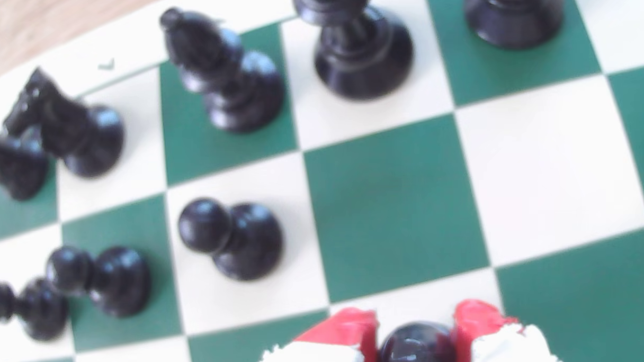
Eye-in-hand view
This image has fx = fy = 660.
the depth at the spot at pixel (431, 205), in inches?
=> 5.7 inches
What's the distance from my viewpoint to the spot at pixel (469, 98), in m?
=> 0.150 metres
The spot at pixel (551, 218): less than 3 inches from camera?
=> no
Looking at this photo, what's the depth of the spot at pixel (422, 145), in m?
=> 0.150 metres
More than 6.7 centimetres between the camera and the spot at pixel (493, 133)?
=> yes
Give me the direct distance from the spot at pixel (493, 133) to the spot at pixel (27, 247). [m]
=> 0.135 metres
